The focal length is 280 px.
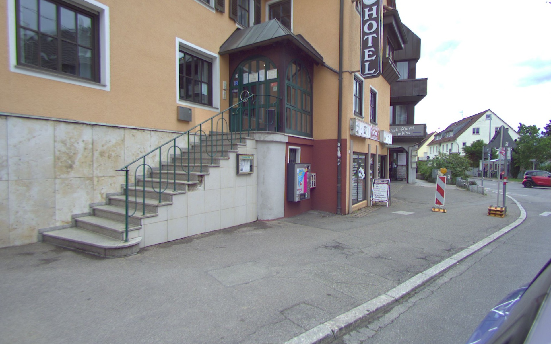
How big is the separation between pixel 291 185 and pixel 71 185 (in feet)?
16.6

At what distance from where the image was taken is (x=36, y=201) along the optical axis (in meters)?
4.83

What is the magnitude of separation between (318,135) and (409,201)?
20.8ft

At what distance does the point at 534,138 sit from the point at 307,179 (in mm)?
41713

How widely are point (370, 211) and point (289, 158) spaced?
332cm

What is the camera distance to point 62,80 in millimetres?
5098

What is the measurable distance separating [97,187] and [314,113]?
20.9ft

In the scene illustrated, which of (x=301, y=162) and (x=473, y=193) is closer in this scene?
(x=301, y=162)

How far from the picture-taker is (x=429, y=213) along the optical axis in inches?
364

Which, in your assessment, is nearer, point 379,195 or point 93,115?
point 93,115

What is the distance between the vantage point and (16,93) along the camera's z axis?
458 centimetres

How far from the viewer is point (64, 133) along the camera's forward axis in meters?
5.17

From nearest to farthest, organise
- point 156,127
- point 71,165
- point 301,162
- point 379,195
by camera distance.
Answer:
point 71,165, point 156,127, point 301,162, point 379,195

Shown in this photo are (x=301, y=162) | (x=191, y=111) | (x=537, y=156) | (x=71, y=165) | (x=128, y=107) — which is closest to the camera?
(x=71, y=165)

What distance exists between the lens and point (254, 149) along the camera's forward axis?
723 cm

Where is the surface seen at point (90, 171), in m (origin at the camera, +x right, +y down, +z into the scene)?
(-3.54, 0.05, 5.55)

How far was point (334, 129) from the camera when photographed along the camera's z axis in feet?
29.5

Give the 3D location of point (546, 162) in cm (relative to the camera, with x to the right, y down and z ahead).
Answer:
(3625, -75, 3754)

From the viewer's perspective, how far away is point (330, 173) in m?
9.12

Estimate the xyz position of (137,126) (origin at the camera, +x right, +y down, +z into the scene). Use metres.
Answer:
(-2.96, -0.90, 6.30)

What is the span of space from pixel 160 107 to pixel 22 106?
2.58m

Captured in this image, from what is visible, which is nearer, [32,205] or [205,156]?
[32,205]

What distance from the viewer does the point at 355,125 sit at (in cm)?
886
